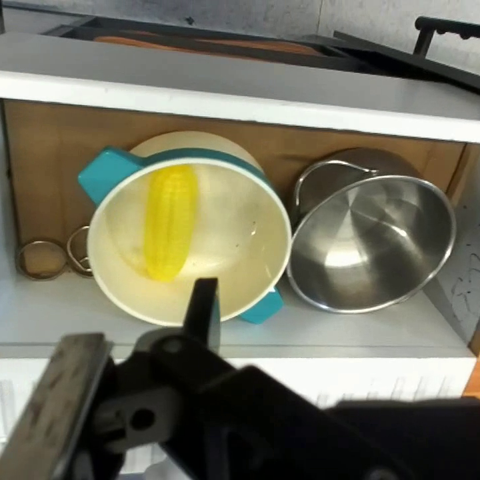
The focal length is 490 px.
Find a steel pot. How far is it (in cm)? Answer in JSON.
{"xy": [373, 215], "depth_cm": 37.0}
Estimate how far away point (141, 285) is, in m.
0.332
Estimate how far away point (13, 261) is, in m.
0.338
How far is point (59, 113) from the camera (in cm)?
30.7
